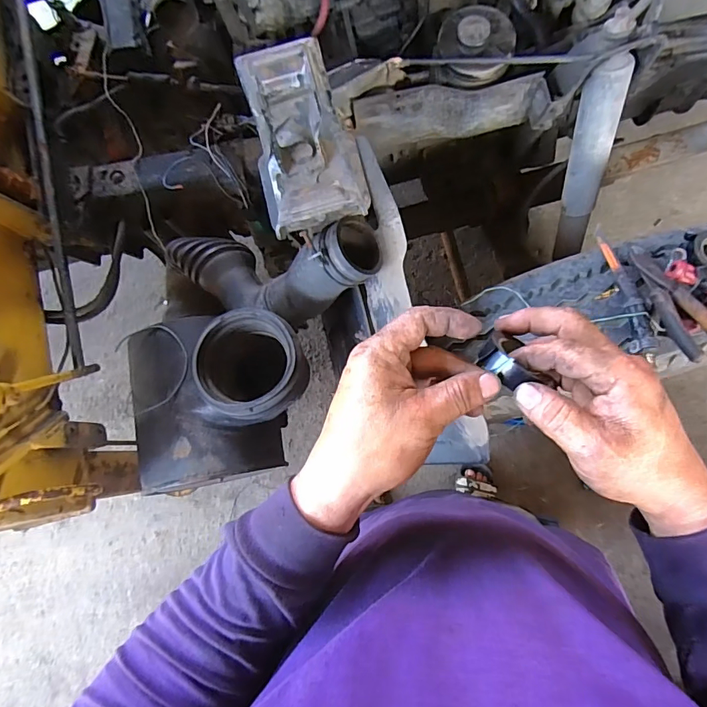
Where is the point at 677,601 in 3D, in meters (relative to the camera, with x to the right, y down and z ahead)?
(0.210, 0.161, 0.262)

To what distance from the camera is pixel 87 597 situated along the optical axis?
1.244 meters

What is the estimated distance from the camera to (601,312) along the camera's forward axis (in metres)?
0.550

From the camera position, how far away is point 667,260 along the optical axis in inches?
21.03

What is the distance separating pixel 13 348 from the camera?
0.639 meters

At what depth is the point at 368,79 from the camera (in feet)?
2.180

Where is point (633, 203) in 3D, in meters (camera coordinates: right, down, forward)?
(0.775, -0.411, 1.190)

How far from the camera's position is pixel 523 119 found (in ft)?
2.369

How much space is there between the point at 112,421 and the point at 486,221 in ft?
4.122

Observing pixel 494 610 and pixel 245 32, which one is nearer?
pixel 494 610

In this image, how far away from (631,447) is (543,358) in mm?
74

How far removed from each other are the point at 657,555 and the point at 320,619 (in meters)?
0.228

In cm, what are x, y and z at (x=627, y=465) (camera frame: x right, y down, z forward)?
(15.9, 6.5, 24.1)

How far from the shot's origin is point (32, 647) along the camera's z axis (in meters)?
1.221

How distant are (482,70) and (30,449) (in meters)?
0.788

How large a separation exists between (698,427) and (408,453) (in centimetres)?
119.5

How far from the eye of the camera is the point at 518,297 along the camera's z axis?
1.975 ft

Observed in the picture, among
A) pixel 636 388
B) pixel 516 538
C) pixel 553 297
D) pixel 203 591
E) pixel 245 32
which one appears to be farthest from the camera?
pixel 245 32

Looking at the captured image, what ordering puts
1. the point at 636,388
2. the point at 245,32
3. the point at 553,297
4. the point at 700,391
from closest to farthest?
the point at 636,388, the point at 553,297, the point at 245,32, the point at 700,391

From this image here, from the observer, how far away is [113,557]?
1.265 m

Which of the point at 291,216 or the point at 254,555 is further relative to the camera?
the point at 291,216

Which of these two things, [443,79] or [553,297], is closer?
[553,297]

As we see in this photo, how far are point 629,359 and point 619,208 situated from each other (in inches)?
45.91
